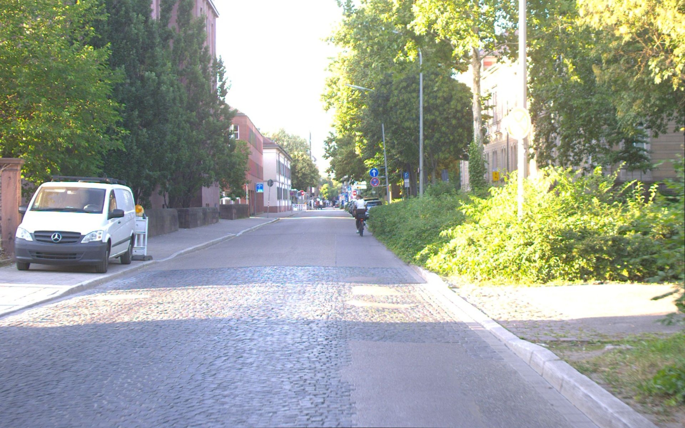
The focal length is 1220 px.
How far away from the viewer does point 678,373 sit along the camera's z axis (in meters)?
8.76

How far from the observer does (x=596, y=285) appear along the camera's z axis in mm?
18766

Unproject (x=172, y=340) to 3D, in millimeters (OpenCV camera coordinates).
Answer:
(-1702, 1320, 12431)

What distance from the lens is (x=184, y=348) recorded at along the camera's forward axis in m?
11.8

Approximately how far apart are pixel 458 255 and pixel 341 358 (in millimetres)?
12605

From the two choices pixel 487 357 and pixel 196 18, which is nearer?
pixel 487 357

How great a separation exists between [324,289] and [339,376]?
385 inches

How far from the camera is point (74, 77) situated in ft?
96.2

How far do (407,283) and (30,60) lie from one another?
1246cm

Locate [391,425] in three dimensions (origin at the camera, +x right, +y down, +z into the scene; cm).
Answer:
(33, 139, 789)

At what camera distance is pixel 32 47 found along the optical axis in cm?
2829

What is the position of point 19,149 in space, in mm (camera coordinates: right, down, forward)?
(-8218, -1529, 31319)

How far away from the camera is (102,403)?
8.75 metres

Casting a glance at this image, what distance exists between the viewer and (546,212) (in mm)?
20510

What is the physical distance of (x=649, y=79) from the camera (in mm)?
30178

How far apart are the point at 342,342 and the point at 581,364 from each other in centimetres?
293

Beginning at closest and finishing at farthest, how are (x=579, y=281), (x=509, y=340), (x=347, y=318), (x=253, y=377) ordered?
(x=253, y=377)
(x=509, y=340)
(x=347, y=318)
(x=579, y=281)

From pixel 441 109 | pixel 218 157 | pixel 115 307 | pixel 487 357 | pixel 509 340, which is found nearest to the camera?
pixel 487 357

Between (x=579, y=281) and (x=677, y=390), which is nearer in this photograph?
(x=677, y=390)

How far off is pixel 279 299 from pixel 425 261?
9000 mm

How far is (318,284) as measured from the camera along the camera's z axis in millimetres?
20830

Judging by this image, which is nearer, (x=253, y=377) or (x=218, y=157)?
(x=253, y=377)

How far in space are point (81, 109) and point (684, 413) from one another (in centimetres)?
2241
